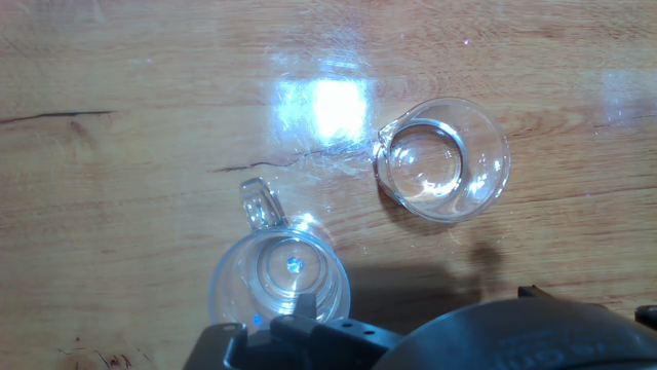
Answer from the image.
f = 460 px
Euclidean distance pixel (252, 121) to pixel (16, 333) (inches) = 12
viewer distance to pixel (591, 179) (inches) = 17
direct distance pixel (374, 132)–pixel (586, 169) (inches) = 8
distance camera to pixel (252, 121) (inches) = 17
pixel (16, 333) z distance from camera (inches) = 17
range to pixel (374, 132) (inches) = 17
